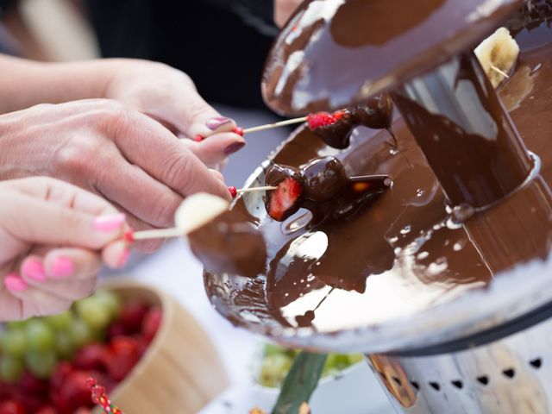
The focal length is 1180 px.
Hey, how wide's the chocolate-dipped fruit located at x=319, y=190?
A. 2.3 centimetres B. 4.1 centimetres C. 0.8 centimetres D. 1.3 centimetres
B.
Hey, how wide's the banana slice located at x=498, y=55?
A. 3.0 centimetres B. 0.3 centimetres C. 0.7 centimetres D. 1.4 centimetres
A.
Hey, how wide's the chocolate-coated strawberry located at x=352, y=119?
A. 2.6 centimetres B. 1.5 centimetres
A.
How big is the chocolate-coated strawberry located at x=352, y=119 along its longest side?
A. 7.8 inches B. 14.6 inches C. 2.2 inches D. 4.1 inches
C.
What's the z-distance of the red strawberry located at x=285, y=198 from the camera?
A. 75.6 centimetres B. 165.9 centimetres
A.
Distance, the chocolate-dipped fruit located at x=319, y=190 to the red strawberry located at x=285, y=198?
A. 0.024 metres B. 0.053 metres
A.
